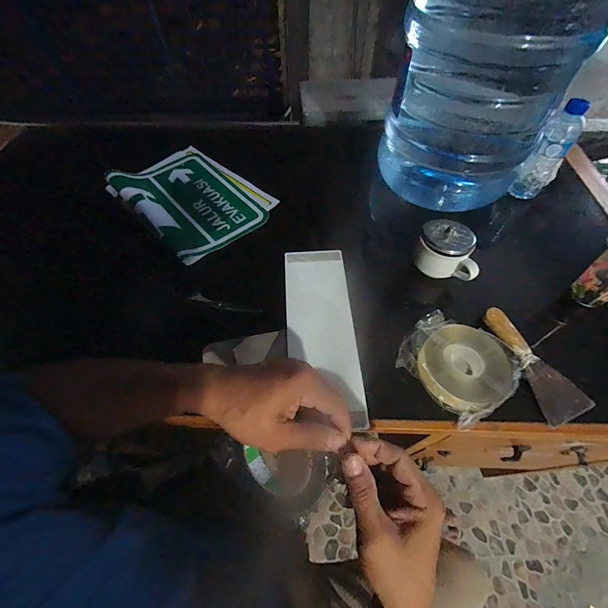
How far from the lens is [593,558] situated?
35.41 inches

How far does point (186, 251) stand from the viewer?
0.51 meters

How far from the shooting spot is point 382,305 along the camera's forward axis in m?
0.87

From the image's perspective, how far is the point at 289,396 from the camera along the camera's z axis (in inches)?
10.25

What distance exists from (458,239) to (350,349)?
23.9cm

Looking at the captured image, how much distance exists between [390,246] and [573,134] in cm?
40.0

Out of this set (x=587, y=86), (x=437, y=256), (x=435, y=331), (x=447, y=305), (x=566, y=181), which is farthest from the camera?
(x=587, y=86)

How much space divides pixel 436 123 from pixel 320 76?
1.534 ft

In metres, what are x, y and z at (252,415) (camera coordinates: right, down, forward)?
(-0.042, 0.093, 0.254)

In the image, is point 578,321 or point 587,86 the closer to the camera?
point 578,321

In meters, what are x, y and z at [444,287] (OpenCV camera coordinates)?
(0.362, -0.042, 0.786)

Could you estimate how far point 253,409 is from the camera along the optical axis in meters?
0.26

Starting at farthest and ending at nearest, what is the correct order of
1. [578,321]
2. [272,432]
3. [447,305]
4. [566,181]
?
[447,305] → [566,181] → [578,321] → [272,432]

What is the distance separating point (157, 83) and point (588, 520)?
5.368ft

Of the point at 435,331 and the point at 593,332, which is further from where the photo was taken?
the point at 593,332

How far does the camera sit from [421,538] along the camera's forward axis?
0.24m

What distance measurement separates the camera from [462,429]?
1.251 ft

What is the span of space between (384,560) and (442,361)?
241mm

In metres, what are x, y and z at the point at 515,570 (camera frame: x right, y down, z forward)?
(0.607, 0.763, 0.877)

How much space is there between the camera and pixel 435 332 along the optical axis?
0.43 m

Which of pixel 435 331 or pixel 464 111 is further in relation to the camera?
pixel 464 111

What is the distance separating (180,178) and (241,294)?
0.38 meters

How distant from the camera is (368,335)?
877 millimetres
